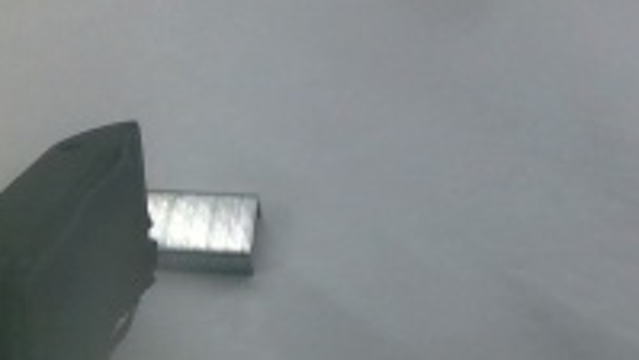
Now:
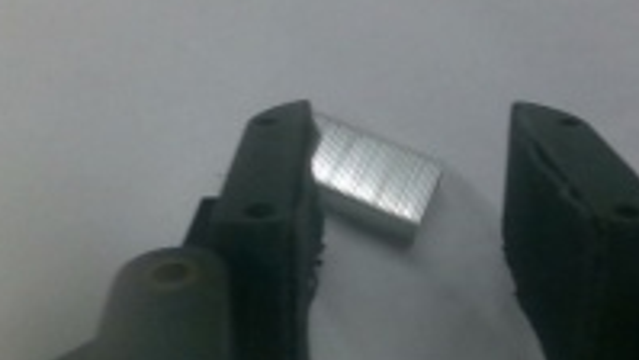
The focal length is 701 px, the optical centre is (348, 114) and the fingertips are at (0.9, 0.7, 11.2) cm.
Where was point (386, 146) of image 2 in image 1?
[205, 197]
